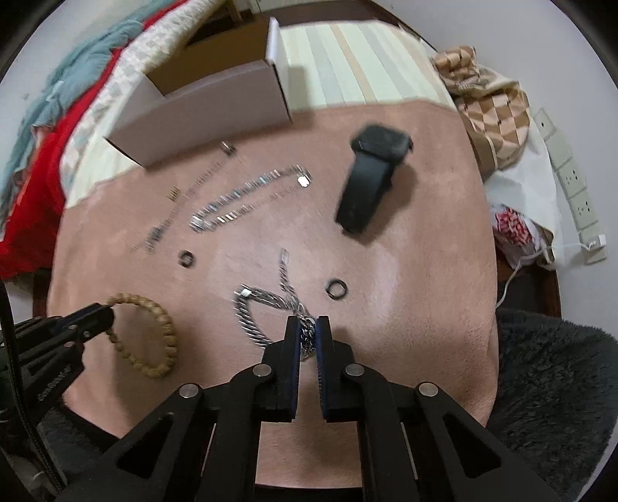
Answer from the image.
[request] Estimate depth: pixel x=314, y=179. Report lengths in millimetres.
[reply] I'd estimate 178 mm.
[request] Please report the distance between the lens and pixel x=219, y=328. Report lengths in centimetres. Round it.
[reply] Estimated at 16 cm.
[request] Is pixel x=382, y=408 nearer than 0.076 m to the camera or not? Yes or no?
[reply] Yes
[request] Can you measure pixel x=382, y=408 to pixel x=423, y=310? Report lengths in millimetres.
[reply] Straight line: 107 mm.
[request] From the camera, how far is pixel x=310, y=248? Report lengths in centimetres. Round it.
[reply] Around 17 cm.
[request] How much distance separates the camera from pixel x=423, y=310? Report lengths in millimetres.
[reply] It's 145 mm away.
